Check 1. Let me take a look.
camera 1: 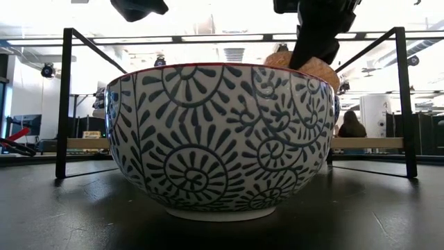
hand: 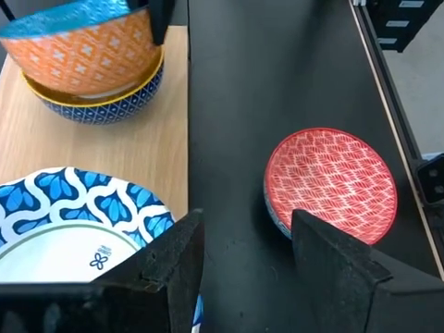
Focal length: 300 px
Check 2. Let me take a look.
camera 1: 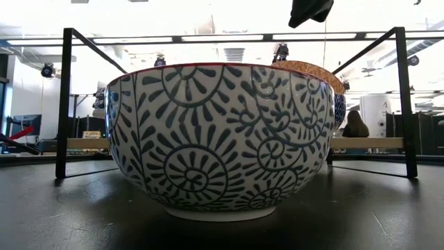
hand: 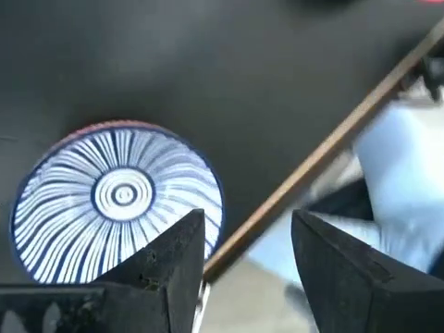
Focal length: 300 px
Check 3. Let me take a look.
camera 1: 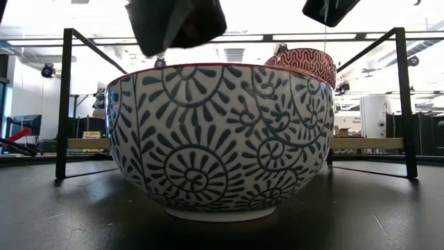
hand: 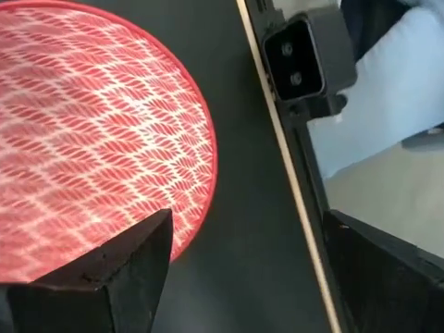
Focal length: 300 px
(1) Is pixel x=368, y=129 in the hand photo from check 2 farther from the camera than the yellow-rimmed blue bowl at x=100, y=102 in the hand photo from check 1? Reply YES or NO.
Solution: YES
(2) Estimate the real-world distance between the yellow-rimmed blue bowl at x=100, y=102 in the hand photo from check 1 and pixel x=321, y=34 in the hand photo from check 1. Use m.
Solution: 0.334 meters
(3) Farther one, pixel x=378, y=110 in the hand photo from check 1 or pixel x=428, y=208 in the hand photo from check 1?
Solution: pixel x=378, y=110 in the hand photo from check 1
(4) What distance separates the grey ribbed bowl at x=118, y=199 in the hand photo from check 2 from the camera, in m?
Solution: 0.222 meters
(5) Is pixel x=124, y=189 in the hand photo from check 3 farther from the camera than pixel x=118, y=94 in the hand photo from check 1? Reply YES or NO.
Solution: NO
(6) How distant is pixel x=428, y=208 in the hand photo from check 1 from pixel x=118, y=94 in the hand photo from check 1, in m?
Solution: 0.333 meters
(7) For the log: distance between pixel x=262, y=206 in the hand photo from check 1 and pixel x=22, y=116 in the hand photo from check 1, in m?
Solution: 0.255 meters
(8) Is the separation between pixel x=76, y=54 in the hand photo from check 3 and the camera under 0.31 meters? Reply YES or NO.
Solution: YES
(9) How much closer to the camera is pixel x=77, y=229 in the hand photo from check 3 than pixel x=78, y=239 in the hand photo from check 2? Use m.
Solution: 0.056 meters
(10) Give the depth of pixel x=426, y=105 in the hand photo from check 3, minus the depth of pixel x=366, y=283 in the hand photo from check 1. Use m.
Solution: 0.465 meters
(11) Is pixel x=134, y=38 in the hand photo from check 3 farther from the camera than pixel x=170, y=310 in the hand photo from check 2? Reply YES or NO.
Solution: YES
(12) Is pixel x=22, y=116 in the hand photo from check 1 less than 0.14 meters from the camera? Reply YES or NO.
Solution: NO
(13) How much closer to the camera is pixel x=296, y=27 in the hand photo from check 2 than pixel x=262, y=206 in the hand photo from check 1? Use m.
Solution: 0.080 meters
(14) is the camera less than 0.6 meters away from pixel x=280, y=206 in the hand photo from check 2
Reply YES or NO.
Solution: YES
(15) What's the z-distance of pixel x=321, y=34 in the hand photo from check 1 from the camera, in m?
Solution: 0.429 meters
